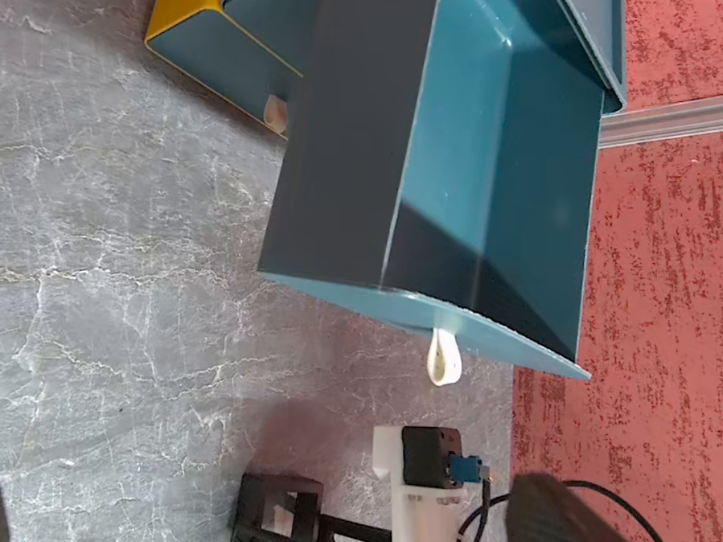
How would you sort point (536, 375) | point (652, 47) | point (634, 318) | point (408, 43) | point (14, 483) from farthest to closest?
1. point (536, 375)
2. point (634, 318)
3. point (652, 47)
4. point (14, 483)
5. point (408, 43)

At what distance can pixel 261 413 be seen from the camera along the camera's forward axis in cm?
40.9

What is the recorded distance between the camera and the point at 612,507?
0.770 meters

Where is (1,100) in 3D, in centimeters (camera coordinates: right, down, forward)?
(-18.9, -8.2, 24.7)

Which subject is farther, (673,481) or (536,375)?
(536,375)

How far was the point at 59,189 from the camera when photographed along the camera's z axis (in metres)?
0.275

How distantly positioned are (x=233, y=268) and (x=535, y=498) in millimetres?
311

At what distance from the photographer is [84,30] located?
28.4 cm

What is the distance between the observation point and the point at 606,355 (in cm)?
80.9

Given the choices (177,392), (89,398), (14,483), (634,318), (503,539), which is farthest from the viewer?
(634,318)

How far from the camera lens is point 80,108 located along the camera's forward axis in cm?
28.3

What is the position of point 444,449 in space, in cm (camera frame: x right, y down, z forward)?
(4.5, 9.8, 35.9)

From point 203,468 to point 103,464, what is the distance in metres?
0.076

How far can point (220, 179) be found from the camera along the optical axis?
1.226ft

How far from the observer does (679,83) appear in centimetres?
73.9

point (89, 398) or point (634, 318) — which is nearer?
point (89, 398)

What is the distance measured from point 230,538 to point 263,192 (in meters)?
0.228

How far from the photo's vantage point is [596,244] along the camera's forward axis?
84.2cm

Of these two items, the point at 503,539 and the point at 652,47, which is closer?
the point at 652,47

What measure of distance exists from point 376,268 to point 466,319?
4.9 cm

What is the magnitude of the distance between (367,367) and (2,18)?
1.291ft

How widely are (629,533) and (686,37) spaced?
541 millimetres

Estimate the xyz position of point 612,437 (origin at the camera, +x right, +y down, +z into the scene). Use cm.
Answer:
(30.2, 18.9, 78.8)
